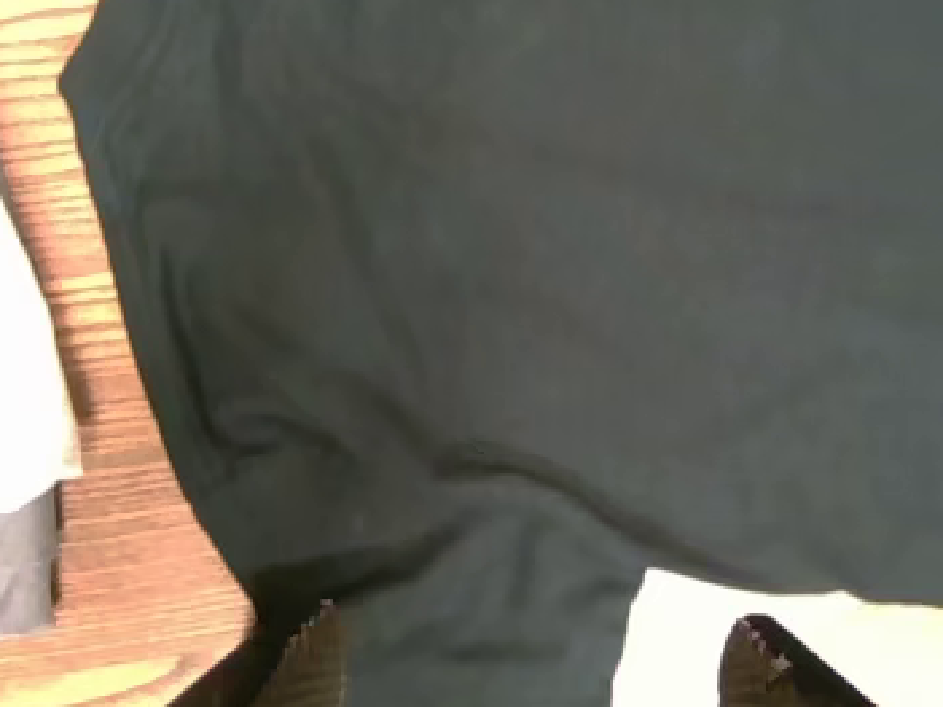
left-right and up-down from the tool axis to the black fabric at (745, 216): right: 0.09 m, then down: 0.04 m
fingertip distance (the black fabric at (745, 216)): 0.29 m
